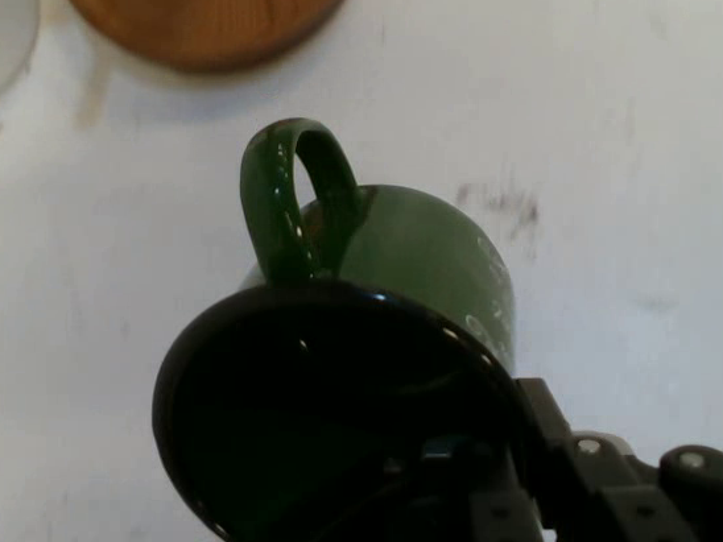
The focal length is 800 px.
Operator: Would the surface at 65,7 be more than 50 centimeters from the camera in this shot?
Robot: no
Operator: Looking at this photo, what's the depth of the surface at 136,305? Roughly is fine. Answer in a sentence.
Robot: In this image, the depth of the surface at 136,305 is roughly 36 centimeters.
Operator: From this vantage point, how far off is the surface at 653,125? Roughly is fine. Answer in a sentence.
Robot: The surface at 653,125 is at a depth of 34 centimeters.
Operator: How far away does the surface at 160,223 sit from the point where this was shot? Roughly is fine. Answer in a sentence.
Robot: Along the camera's viewing axis, the surface at 160,223 is 37 centimeters out.
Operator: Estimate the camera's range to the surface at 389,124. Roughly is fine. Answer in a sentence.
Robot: Along the camera's viewing axis, the surface at 389,124 is 36 centimeters out.
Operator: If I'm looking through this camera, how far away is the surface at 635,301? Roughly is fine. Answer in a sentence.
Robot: By my estimate, the surface at 635,301 is 33 centimeters from the camera.
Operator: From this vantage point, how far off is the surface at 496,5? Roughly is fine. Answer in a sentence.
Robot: The surface at 496,5 sits 38 centimeters from the camera.
